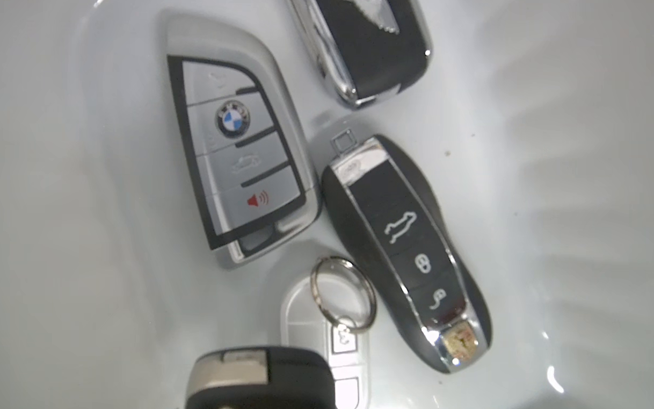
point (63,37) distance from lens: 11 cm
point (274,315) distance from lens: 13 cm
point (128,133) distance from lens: 12 cm
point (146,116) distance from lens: 12 cm
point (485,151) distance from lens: 14 cm
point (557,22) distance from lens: 11 cm
